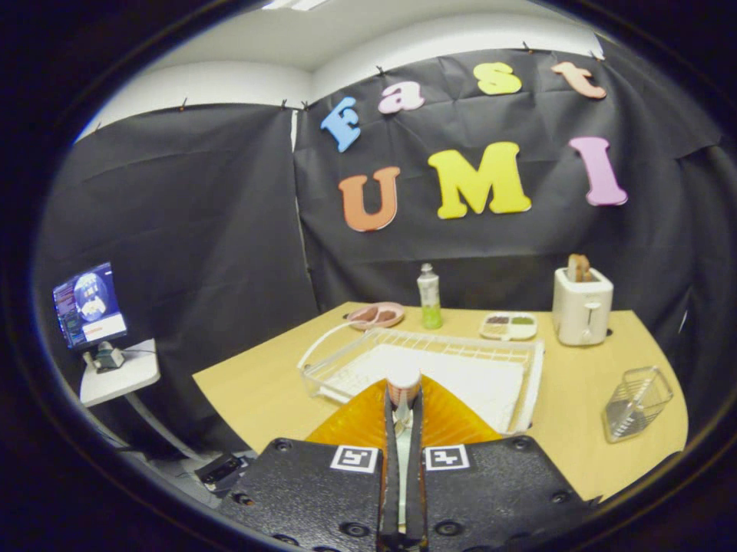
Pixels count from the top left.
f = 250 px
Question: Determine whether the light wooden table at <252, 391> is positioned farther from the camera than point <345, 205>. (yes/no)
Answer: No

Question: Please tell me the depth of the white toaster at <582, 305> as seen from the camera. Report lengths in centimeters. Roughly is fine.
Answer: About 38 centimeters

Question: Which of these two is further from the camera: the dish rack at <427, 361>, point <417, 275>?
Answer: Point <417, 275>

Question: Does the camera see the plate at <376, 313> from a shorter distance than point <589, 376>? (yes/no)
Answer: No

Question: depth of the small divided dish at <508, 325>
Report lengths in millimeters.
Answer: About 602 millimeters

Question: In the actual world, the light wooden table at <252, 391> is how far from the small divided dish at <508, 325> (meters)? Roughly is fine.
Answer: About 0.69 meters

